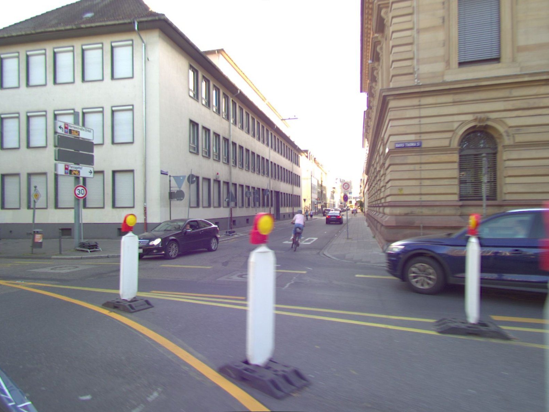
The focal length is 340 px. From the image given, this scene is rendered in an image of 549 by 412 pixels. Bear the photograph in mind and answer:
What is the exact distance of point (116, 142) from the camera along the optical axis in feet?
61.1

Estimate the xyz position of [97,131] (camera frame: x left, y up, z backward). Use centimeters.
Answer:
(991, 406, -1900)

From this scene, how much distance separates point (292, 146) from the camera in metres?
55.1

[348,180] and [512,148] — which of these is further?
[348,180]

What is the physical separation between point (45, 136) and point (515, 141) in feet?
74.4

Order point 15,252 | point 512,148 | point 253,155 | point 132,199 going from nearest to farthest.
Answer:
point 512,148
point 15,252
point 132,199
point 253,155

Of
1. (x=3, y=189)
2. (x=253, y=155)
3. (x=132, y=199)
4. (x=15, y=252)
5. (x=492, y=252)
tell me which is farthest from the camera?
(x=253, y=155)

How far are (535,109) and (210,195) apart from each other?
18820 millimetres

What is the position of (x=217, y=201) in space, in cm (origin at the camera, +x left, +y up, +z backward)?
(441, 37, -2618)

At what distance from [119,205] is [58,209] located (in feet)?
12.4

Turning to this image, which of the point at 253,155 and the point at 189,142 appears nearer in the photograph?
the point at 189,142

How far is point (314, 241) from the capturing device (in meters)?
17.6

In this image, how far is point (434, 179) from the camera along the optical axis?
1218 cm

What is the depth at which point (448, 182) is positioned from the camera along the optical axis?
39.4 feet

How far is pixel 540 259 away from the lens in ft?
18.5

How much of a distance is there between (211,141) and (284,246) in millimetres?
12957

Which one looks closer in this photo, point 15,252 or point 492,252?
point 492,252

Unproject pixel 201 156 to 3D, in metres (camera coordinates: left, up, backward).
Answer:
(5.02, 3.26, -23.27)

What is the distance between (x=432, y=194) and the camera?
12.2m

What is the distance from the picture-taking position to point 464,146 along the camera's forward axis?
1227cm

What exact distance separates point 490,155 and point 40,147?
73.9ft

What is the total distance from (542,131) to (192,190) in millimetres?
17935

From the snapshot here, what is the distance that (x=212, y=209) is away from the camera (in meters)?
24.9
